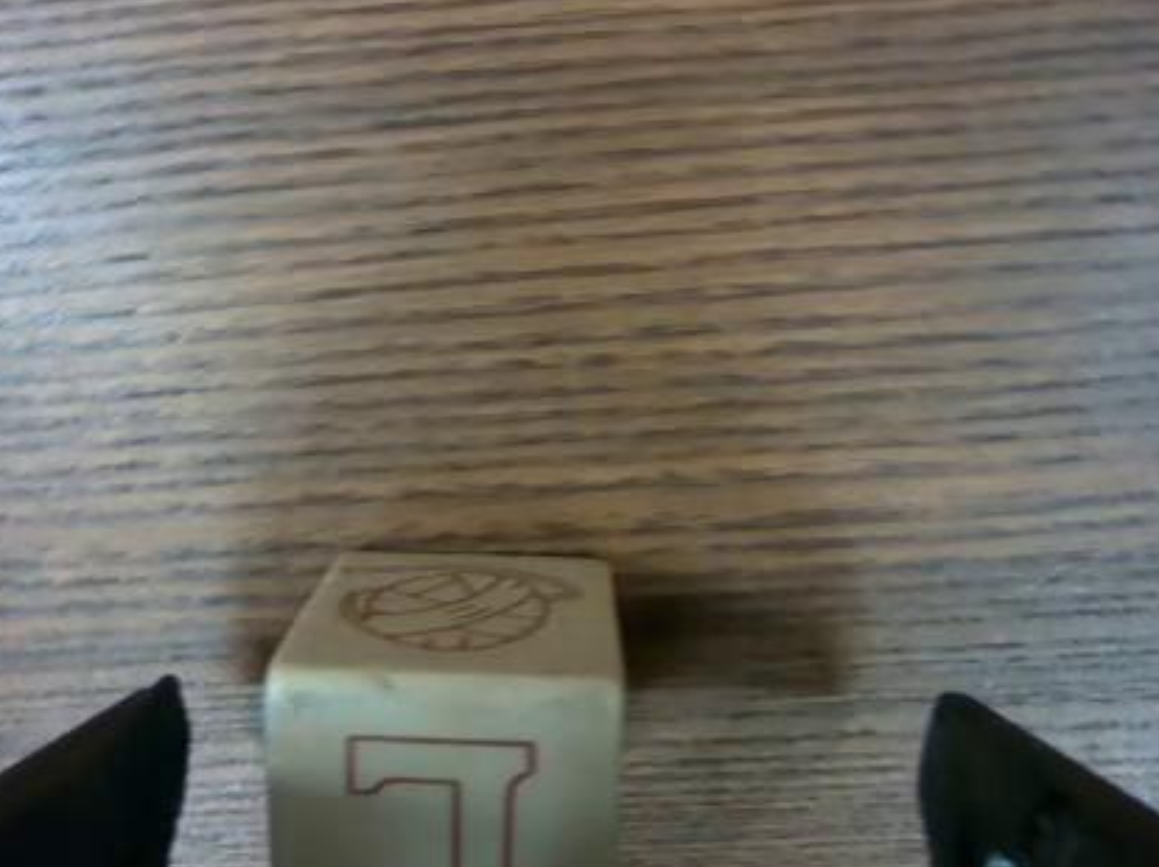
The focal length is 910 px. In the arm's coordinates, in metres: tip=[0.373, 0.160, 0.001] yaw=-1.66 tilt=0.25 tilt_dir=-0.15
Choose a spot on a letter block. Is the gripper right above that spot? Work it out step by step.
Letter block: at (446, 669)
Spot straight below the gripper: (552, 736)
Offset right in the picture ≈ -0.009 m
Offset up in the picture ≈ 0.015 m
Picture right, in the arm's axes = (cos(yaw), sin(yaw)) = (cos(-1.66), sin(-1.66)) = (-0.089, -0.996)
Picture up, in the arm's axes = (-sin(yaw), cos(yaw)) = (0.996, -0.089)
Move = offset right × picture right + offset up × picture up = -0.009 × (-0.089, -0.996) + 0.015 × (0.996, -0.089) = (0.016, 0.008) m
Goal = tip + move = (0.373, 0.160) + (0.016, 0.008) = (0.389, 0.168) m
Length of the move = √(0.016² + 0.008²) = 0.018 m
Lined up (within 0.02 m)? 0.018 < 0.02, so yes
